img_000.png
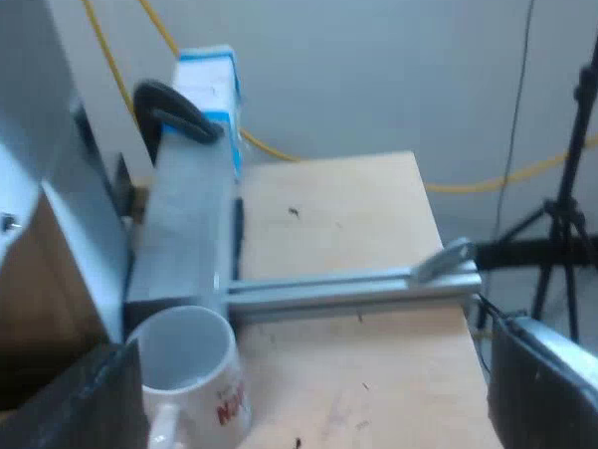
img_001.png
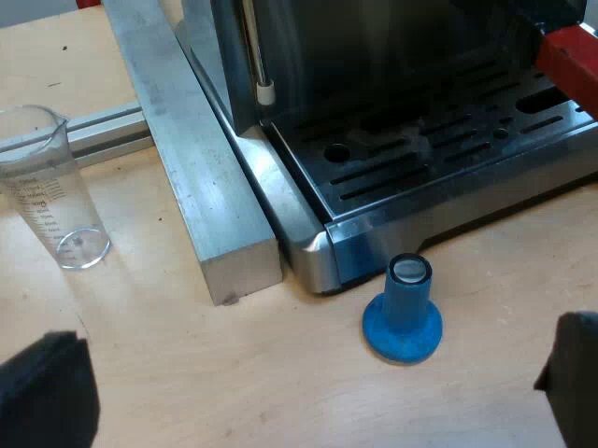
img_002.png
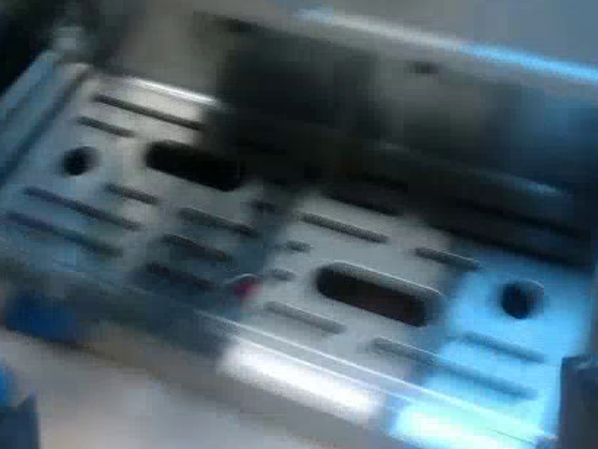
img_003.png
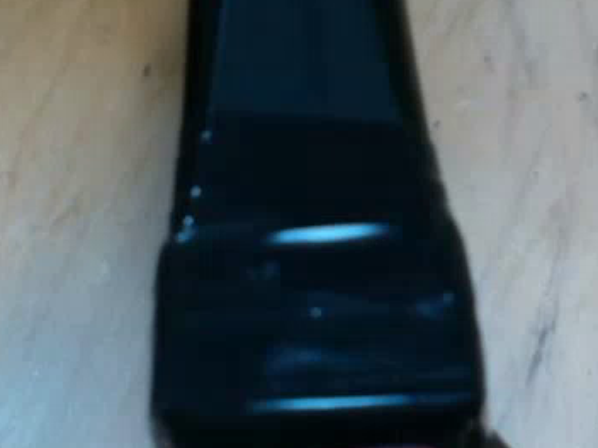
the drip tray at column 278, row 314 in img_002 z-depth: 15in
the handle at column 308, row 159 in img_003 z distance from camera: 4in
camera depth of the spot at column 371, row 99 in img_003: 4in
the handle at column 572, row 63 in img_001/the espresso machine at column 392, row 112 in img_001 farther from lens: The espresso machine
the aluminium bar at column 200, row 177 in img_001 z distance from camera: 16in
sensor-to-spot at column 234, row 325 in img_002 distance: 15in
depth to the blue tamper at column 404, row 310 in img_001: 13in
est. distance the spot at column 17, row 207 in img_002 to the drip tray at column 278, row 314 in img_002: 6in
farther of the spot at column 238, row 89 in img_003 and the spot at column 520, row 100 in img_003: The spot at column 520, row 100 in img_003
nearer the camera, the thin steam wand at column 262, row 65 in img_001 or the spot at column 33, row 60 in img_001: The thin steam wand at column 262, row 65 in img_001
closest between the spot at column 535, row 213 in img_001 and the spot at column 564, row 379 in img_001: The spot at column 564, row 379 in img_001
